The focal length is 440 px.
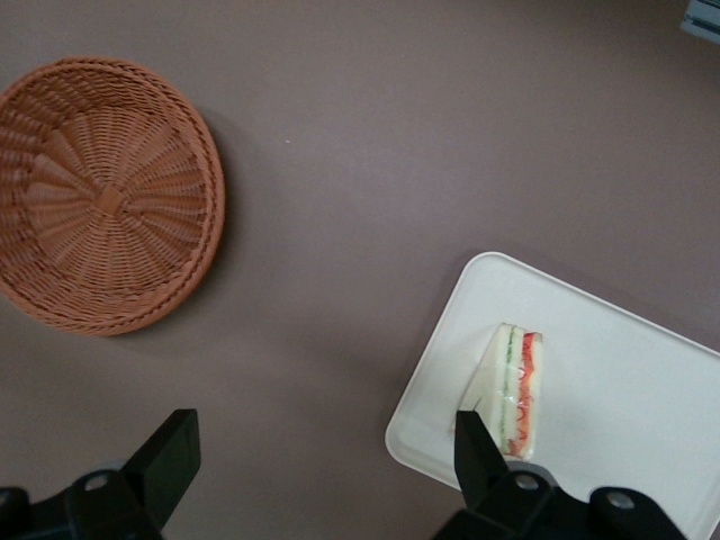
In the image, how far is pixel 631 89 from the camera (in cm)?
46.8

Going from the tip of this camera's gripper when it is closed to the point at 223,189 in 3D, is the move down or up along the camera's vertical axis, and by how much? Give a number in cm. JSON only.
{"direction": "up", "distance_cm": 14.1}

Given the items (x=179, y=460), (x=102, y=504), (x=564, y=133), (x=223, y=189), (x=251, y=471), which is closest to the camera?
(x=102, y=504)

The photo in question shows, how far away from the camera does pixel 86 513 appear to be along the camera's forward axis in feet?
0.305

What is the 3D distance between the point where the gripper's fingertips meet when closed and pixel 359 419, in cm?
36.3

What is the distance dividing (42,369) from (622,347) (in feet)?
2.245

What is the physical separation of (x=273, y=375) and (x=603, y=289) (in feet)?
1.266

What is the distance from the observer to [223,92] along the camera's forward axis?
49.6cm

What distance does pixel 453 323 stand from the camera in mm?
492

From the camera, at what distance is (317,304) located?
503 millimetres

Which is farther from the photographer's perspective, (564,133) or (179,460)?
(564,133)

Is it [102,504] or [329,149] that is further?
[329,149]

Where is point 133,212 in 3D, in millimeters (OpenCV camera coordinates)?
(-261, -73, 494)

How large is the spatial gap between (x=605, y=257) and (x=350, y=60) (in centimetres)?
35.8

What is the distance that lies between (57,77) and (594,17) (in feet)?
1.886

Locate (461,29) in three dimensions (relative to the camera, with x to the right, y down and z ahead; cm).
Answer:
(10.8, -27.0, 47.6)

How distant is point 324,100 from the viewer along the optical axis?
1.607 feet

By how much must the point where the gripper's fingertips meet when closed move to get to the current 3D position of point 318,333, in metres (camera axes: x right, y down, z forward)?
(-0.039, 0.014, 0.342)

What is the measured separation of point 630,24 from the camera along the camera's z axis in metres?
0.464

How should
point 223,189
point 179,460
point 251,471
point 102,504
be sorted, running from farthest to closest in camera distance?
point 251,471
point 223,189
point 179,460
point 102,504

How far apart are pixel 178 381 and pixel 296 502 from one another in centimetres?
20.1

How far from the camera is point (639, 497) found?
0.310 ft

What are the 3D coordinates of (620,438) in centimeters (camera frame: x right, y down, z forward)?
(29.1, 18.3, 48.9)

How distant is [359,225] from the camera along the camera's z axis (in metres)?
0.495

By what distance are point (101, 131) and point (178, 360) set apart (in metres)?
0.277

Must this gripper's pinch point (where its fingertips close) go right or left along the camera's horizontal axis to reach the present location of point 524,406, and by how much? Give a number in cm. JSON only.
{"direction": "right", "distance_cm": 16.9}
